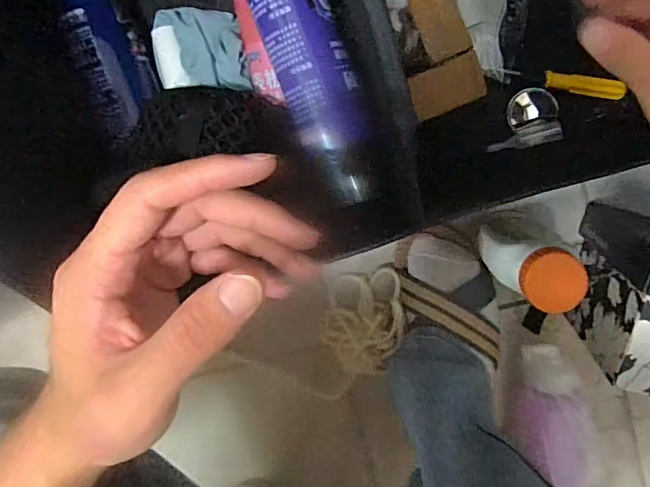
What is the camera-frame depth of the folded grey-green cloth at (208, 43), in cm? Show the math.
Edge pixels: (152, 48), (242, 48)
Real span across the line of sight ≈ 8.9 cm
Span in the image = 242 - 152 = 90 px
Focal length ≈ 500 px
Depth = focal length × real span / span in the image = 500 × 8.9 / 90 = 49.4 cm
